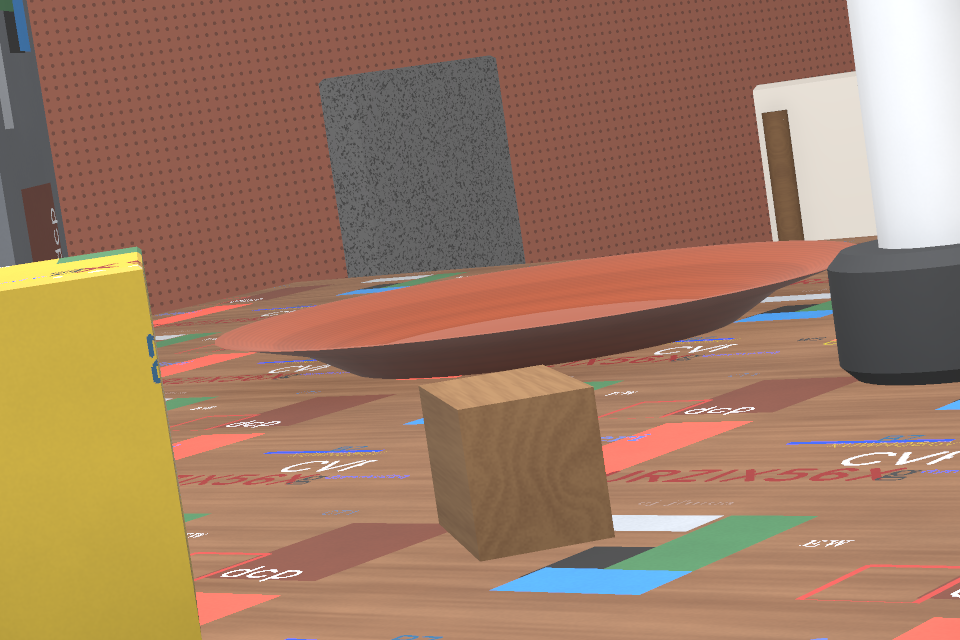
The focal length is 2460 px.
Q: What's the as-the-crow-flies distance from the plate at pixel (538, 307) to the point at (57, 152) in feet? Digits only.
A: 11.4
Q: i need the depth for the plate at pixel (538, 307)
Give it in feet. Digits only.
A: 3.1
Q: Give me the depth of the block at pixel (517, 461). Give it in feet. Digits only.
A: 1.6
